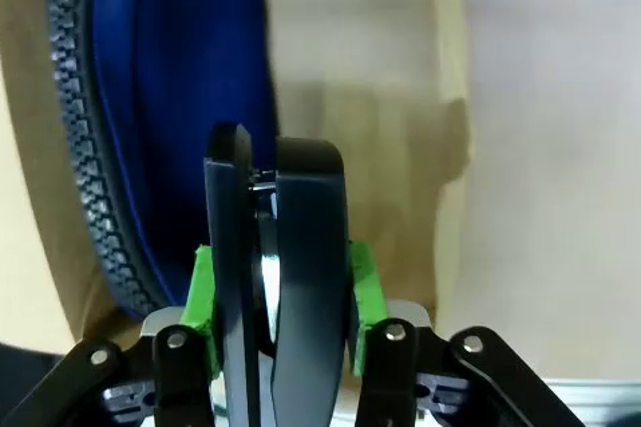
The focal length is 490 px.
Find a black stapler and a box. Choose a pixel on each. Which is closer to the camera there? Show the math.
Black stapler: pixel (291, 214), depth ~ 13.2 cm
Box: pixel (439, 0), depth ~ 20.2 cm
Depths: 13.2 < 20.2
Answer: black stapler
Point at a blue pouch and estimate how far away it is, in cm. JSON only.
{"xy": [179, 51], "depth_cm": 19.5}
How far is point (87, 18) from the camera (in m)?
0.17
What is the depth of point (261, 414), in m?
0.15
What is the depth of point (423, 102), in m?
0.22
